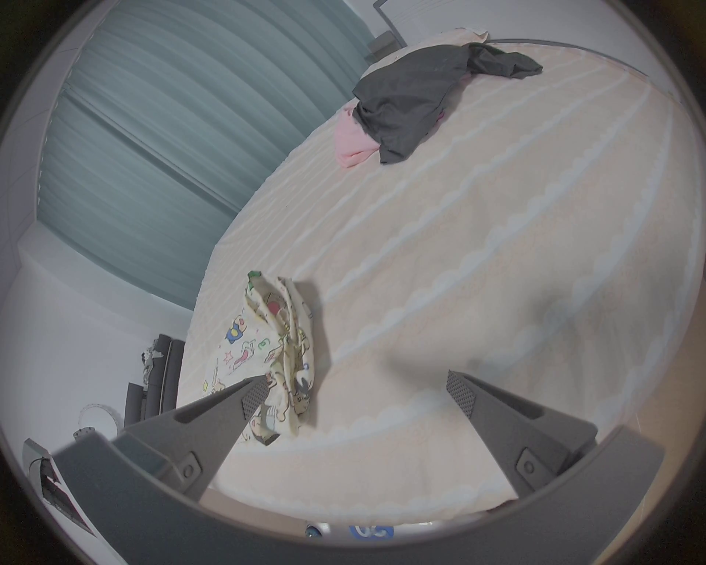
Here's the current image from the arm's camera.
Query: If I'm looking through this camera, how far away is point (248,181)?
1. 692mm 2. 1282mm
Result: 2. 1282mm
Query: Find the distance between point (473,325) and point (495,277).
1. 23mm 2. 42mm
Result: 2. 42mm
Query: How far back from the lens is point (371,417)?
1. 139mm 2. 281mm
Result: 1. 139mm
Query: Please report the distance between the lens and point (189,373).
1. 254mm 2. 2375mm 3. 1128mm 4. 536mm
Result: 4. 536mm
